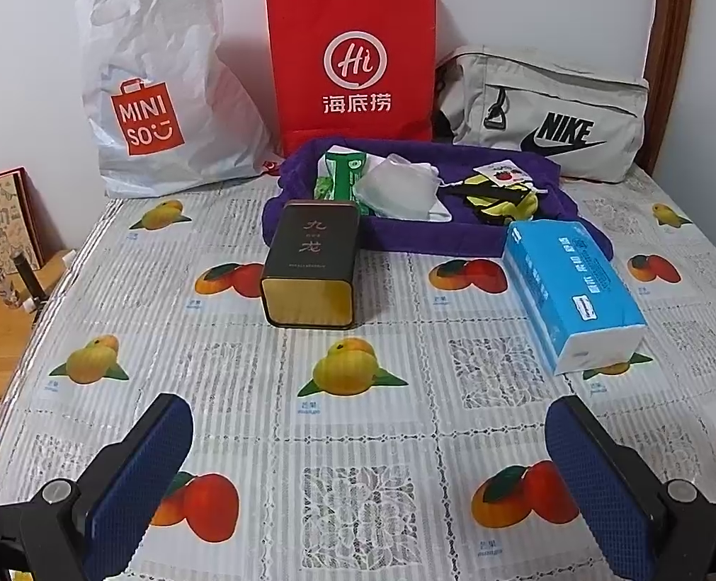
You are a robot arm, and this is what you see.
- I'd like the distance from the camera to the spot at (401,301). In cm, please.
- 42.2cm
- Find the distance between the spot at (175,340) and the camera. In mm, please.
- 386mm
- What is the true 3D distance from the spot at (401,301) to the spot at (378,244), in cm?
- 8.1cm
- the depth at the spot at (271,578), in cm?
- 23.5cm
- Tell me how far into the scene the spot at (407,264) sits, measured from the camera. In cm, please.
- 46.1cm
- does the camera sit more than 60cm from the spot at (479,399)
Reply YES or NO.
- NO
